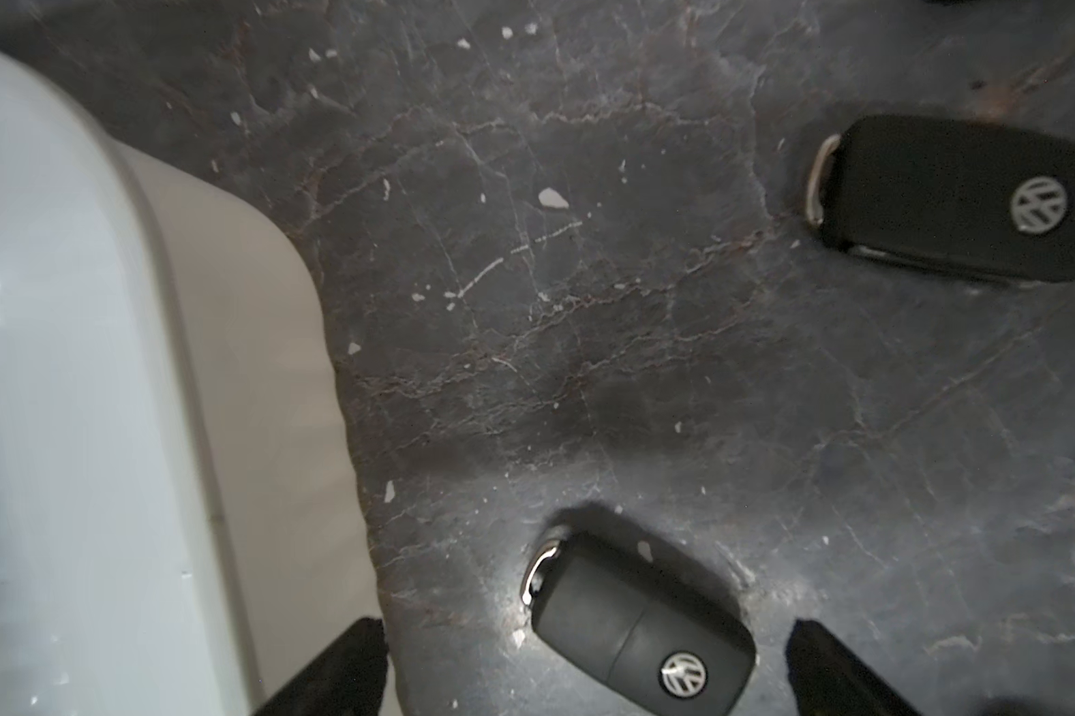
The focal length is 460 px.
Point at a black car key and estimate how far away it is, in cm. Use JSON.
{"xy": [647, 637], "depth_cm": 13.2}
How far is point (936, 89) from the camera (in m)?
0.125
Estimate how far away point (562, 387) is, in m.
0.142
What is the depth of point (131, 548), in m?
0.157
